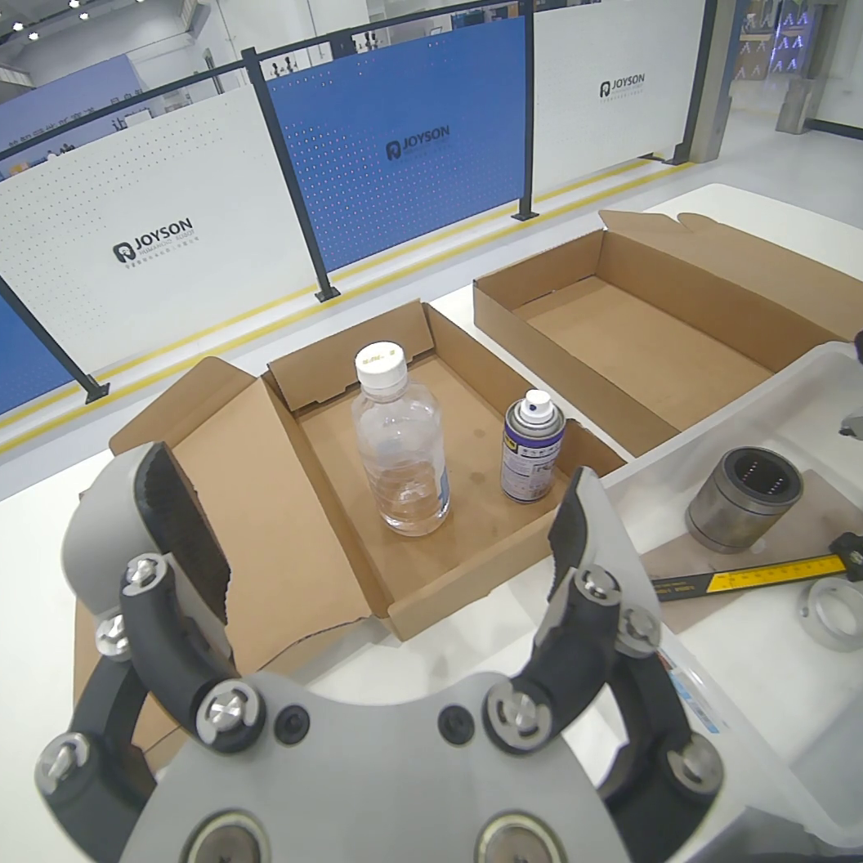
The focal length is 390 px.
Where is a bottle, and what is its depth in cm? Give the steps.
Location: (401, 440)
Endpoints: (358, 446), (442, 432)
Apparent span = √((442 - 358)² + (446 - 432)²) = 85 px
Physical span ≈ 5.8 cm
Distance from the camera = focal length · physical span / apparent span = 390 · 5.8 / 85 = 26.6 cm
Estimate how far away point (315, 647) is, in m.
0.246
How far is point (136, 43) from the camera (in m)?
2.194
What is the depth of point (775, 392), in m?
0.280
